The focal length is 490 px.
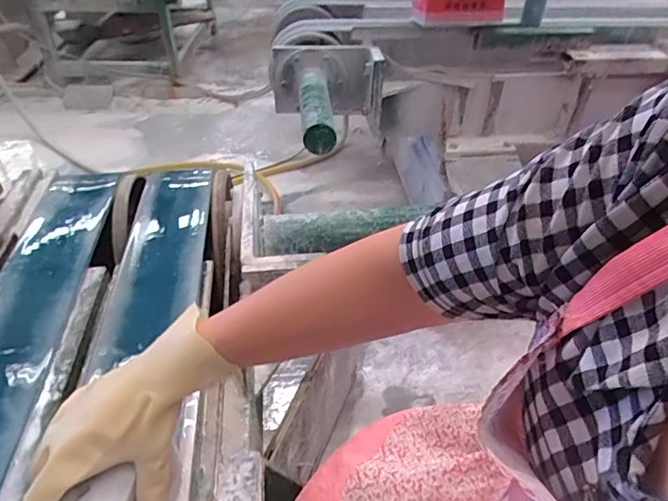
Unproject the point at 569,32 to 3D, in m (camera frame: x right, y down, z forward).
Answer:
(0.780, -0.721, 1.636)

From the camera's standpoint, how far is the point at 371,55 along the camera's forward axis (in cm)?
160.7

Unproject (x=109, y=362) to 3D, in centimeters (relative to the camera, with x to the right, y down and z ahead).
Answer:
(-26.4, 13.1, 58.0)

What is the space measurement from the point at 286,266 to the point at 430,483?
368mm

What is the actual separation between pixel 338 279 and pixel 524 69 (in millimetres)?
1579

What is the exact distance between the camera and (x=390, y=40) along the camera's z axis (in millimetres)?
1656

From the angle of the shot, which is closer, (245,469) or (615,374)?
(615,374)

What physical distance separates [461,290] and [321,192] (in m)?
2.020

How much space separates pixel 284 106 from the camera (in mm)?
1677

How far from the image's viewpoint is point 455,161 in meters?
1.701

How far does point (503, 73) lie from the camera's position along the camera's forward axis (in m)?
1.664

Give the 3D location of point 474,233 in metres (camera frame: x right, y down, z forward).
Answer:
(0.083, -0.010, 0.293)

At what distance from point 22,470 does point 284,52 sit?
134.2 centimetres

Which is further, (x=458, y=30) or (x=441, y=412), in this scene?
(x=458, y=30)

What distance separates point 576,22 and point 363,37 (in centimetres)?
72.6

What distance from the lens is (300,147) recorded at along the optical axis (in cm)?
256.1

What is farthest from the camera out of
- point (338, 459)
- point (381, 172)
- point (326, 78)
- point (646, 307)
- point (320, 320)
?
point (381, 172)

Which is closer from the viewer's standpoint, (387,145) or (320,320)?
(320,320)

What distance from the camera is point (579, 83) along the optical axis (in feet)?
5.539

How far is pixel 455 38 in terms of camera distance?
5.252ft

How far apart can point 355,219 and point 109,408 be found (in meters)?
0.667

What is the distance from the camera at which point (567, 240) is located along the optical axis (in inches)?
10.16

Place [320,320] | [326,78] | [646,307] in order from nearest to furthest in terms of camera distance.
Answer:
[646,307]
[320,320]
[326,78]
